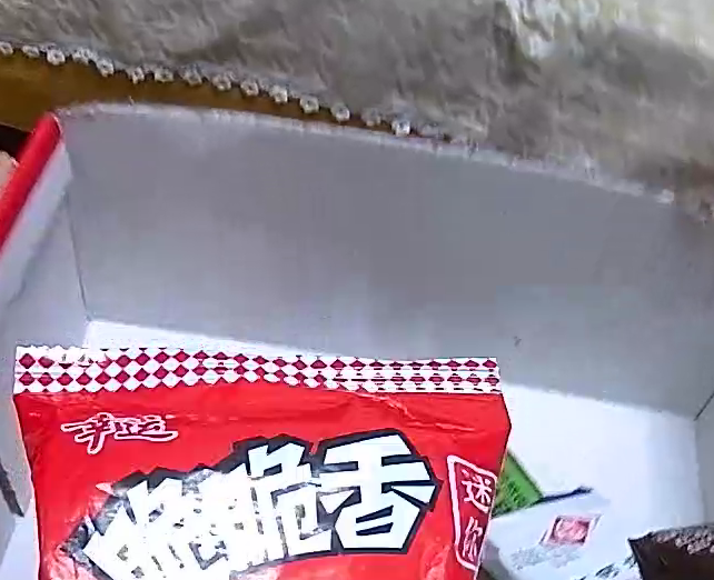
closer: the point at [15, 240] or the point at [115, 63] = point at [15, 240]
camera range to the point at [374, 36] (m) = 0.840
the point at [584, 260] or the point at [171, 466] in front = point at [171, 466]
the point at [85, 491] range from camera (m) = 0.126
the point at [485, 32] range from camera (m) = 0.813
